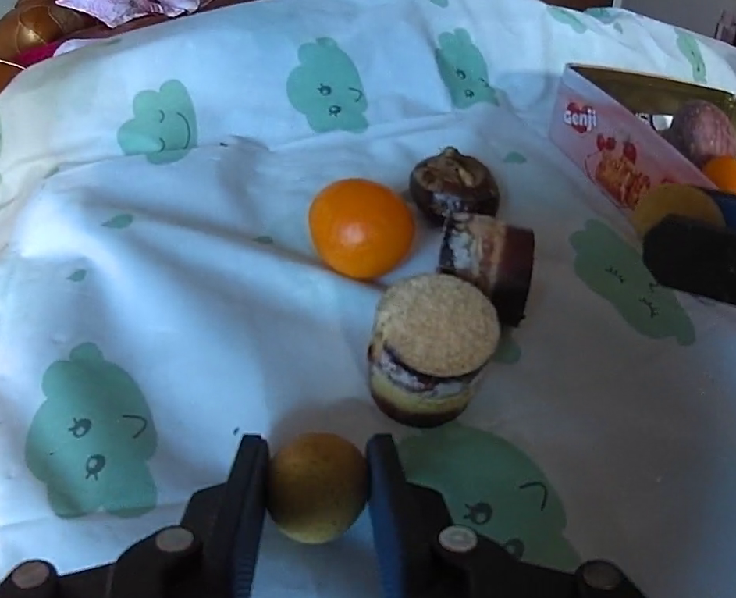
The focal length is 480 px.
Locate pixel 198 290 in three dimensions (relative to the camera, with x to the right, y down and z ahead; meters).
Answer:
(-0.059, -0.003, 0.161)

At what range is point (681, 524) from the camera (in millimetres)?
109

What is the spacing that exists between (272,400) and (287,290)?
0.04 metres

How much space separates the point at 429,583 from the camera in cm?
7.0

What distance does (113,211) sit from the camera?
184 millimetres

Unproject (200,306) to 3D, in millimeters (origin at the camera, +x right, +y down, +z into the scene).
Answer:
(-57, 2, 156)

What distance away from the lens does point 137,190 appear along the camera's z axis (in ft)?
0.65

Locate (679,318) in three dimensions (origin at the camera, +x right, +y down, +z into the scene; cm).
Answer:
(12.7, 0.6, 16.5)

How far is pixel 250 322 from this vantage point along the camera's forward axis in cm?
15.3

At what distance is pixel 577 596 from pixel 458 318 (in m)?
0.08

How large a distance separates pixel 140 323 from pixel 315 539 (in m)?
0.10

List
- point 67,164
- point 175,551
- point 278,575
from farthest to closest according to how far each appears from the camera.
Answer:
point 67,164 > point 278,575 > point 175,551

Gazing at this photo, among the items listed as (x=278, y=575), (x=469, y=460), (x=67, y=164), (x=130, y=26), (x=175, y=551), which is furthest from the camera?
(x=130, y=26)

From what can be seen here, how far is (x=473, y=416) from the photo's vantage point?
13.7 centimetres

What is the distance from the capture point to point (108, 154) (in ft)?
0.71

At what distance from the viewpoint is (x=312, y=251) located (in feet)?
0.60

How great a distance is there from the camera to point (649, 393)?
0.463 feet

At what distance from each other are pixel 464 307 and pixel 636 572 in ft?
0.30

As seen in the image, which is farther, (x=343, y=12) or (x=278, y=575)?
(x=343, y=12)

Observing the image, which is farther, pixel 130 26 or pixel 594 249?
pixel 130 26

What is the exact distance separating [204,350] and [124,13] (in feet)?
7.42

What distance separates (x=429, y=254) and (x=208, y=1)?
8.906 ft

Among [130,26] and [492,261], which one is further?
[130,26]
